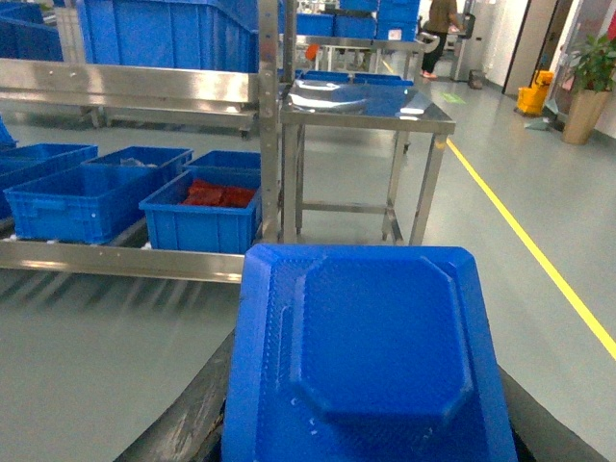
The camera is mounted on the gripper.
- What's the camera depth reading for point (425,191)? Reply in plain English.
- The estimated depth of point (425,191) from the camera is 1320 millimeters.
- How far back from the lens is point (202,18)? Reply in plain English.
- In this image, the depth of point (202,18) is roughly 910 millimeters.
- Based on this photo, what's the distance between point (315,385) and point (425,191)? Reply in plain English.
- Measured in 3D, the distance from point (315,385) to point (425,191) is 1325 millimeters.
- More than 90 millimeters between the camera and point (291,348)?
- nope
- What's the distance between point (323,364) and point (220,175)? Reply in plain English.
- From point (323,364) to point (220,175) it is 1630 millimeters.
